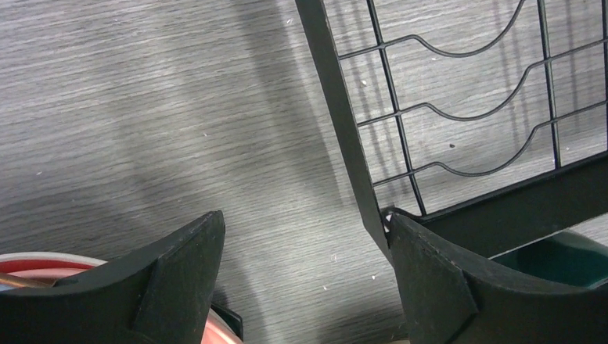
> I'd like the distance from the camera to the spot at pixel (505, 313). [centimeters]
6 centimeters
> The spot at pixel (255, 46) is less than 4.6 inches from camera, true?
no
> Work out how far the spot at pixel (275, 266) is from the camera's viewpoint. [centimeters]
22 centimeters
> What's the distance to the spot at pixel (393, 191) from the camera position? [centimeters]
22 centimeters
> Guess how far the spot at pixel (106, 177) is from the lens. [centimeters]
19 centimeters
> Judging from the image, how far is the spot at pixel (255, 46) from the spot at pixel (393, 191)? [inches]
5 inches
